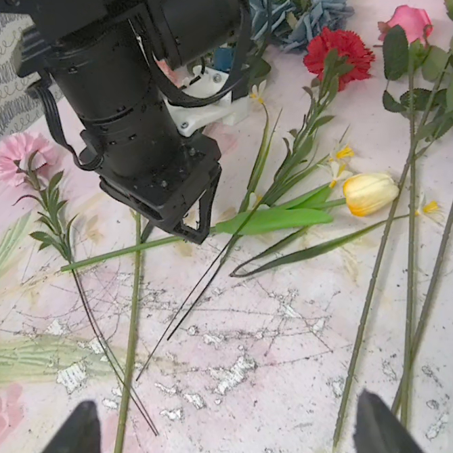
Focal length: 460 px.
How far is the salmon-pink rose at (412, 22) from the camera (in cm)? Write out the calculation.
Real size ≈ 5.4 cm
Opposite edges: (378, 21), (432, 24)
Size in pixels = √((432 − 378)² + (24 − 21)²) = 54 px
Distance = focal length × real size ÷ size in pixels = 460 × 5.4 ÷ 54 = 46.0 cm
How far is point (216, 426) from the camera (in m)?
0.336
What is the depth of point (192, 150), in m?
0.331
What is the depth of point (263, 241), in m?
0.421
